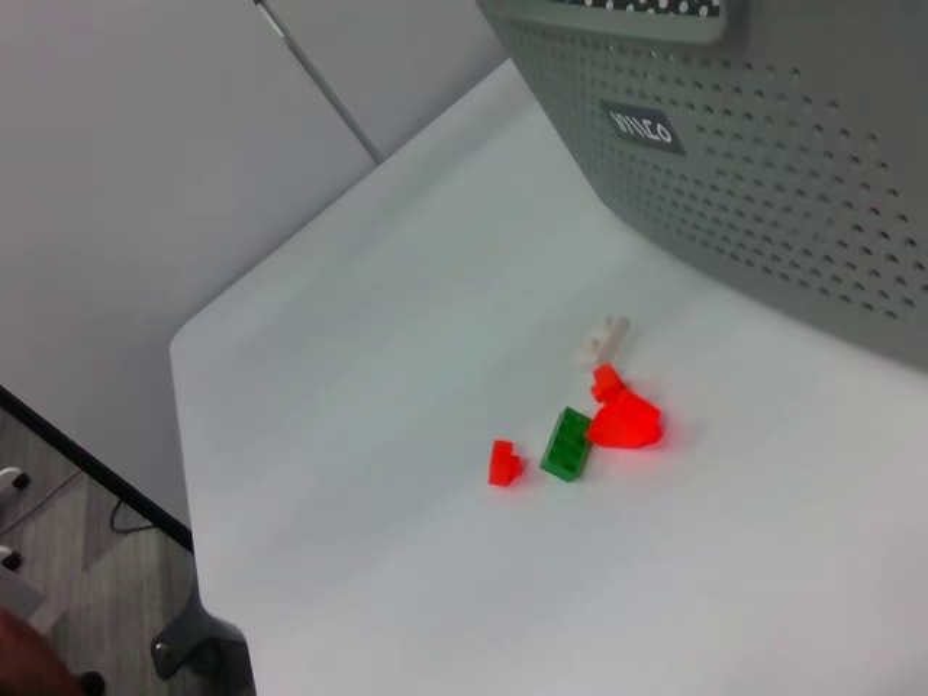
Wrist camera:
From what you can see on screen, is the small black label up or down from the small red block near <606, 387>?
Up
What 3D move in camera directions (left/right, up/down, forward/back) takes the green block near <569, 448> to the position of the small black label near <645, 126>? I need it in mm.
Right 27 mm, then up 137 mm, then back 39 mm
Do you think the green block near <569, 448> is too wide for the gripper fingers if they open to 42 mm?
No
